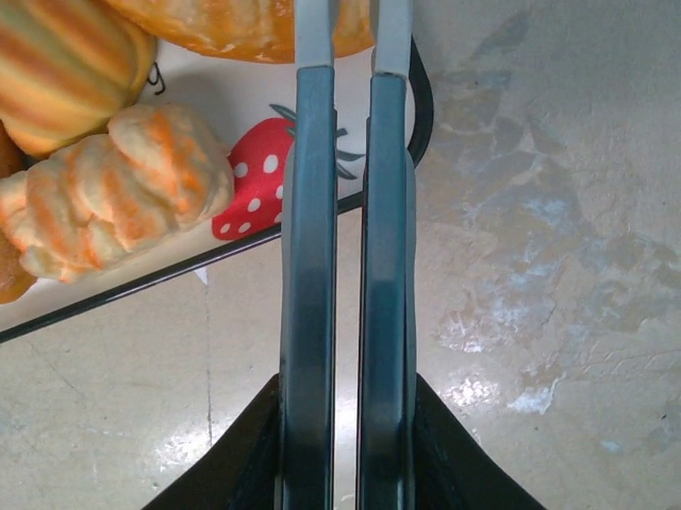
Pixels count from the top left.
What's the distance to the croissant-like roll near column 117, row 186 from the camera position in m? The croissant-like roll near column 117, row 186 lies at roughly 0.180 m from the camera.
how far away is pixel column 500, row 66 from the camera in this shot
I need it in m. The distance between the lens and pixel column 500, row 66 is 0.206 m.
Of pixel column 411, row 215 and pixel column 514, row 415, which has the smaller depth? Between pixel column 411, row 215 and pixel column 514, row 415, the one more in the foreground is pixel column 411, row 215.
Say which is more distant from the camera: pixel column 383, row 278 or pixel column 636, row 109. Of pixel column 383, row 278 and pixel column 636, row 109, the one farther from the camera is pixel column 636, row 109.
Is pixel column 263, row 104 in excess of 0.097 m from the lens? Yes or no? Yes
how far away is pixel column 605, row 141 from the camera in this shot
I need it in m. The range from the camera to pixel column 605, row 141 is 0.205 m.
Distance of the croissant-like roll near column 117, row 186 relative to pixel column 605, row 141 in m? Between pixel column 605, row 141 and the croissant-like roll near column 117, row 186, the distance is 0.232 m.
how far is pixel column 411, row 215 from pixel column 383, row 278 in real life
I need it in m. The distance separating pixel column 383, row 278 and pixel column 411, row 215 is roughly 0.014 m.
